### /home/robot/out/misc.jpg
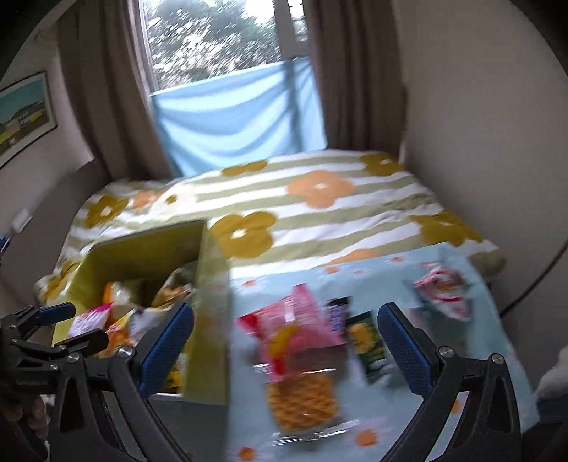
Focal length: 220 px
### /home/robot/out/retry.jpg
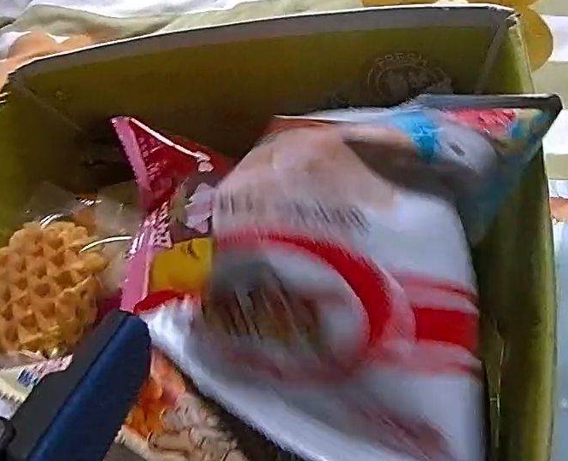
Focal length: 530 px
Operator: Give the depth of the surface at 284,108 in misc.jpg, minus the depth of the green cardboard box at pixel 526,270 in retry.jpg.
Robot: 42.3 inches
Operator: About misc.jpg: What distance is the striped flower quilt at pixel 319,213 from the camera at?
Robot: approx. 31.2 inches
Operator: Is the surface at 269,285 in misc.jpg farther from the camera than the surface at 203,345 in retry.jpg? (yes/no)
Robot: yes
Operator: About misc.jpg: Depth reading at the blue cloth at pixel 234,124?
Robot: approx. 49.7 inches
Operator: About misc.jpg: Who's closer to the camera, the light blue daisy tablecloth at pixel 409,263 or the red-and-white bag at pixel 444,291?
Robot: the red-and-white bag
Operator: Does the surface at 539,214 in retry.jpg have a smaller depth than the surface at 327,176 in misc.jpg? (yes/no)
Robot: yes
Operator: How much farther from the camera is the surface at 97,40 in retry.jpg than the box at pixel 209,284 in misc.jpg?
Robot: 20.6 inches
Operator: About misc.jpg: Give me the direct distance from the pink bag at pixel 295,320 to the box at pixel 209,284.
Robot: approx. 4.6 inches
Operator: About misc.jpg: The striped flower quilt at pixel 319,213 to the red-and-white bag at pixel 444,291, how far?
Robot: approx. 23.3 inches
